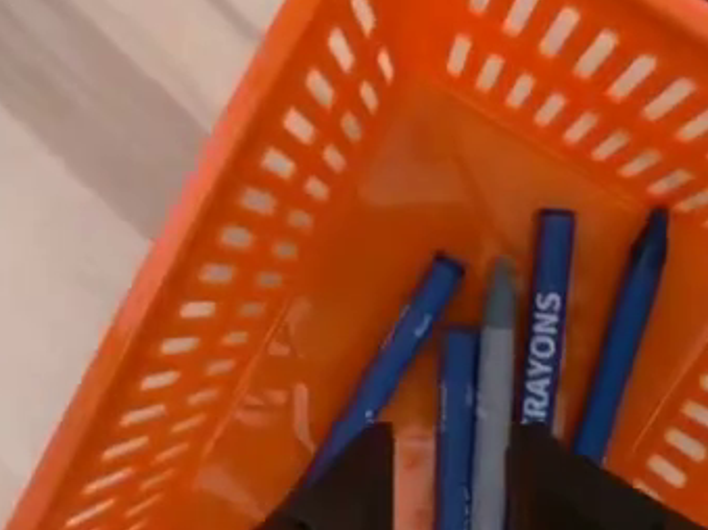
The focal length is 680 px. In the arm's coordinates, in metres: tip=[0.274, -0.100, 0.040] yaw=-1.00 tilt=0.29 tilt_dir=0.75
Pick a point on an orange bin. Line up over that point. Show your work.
Orange bin: at (479, 88)
Where the gripper would land: (451, 404)
Error right in the picture ≈ 0.005 m
Error up in the picture ≈ 0.068 m
Picture right, in the arm's axes = (cos(yaw), sin(yaw)) = (cos(-1.00), sin(-1.00)) = (0.540, -0.841)
Picture up, in the arm's axes = (-sin(yaw), cos(yaw)) = (0.841, 0.540)
Move = error right · picture right + error up · picture up = 0.005 · (0.540, -0.841) + 0.068 · (0.841, 0.540) = (0.060, 0.033) m
Goal = tip + move = (0.274, -0.100) + (0.060, 0.033) = (0.334, -0.067) m
Distance to move = √(0.060² + 0.033²) = 0.068 m
Lined up before the move (within 0.02 m)? 0.068 ≥ 0.02, so no
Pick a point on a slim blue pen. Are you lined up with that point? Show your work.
Slim blue pen: at (437, 286)
Where the gripper would land: (451, 404)
Error right in the picture ≈ -0.003 m
Error up in the picture ≈ 0.026 m
Picture right, in the arm's axes = (cos(yaw), sin(yaw)) = (cos(-1.00), sin(-1.00)) = (0.540, -0.841)
Picture up, in the arm's axes = (-sin(yaw), cos(yaw)) = (0.841, 0.540)
Move = error right · picture right + error up · picture up = -0.003 · (0.540, -0.841) + 0.026 · (0.841, 0.540) = (0.020, 0.017) m
Goal = tip + move = (0.274, -0.100) + (0.020, 0.017) = (0.294, -0.083) m
Distance to move = √(0.020² + 0.017²) = 0.026 m
Lined up (within 0.02 m)? 0.026 ≥ 0.02, so no
